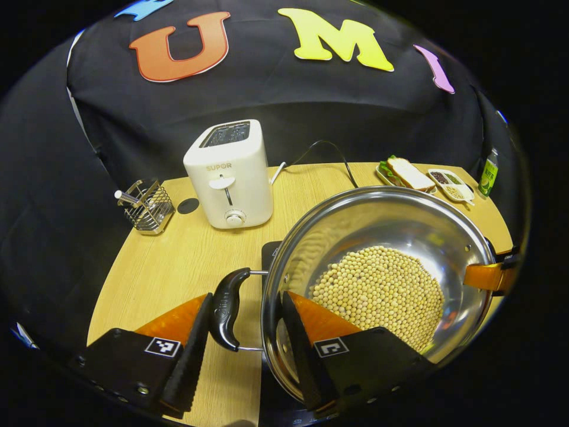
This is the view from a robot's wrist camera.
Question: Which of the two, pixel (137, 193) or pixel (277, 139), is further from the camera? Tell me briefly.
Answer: Pixel (277, 139) is further.

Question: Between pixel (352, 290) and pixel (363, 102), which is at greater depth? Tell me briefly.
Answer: I'd go with pixel (363, 102).

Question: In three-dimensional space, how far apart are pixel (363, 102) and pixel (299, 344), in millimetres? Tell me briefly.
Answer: Somewhere around 617 millimeters.

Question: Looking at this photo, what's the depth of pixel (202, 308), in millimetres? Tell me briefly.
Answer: I'd estimate 104 millimeters.

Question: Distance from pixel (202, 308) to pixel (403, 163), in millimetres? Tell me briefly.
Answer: I'd say 534 millimeters.

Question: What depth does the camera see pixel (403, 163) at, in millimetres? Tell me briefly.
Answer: The camera is 414 millimeters from pixel (403, 163).

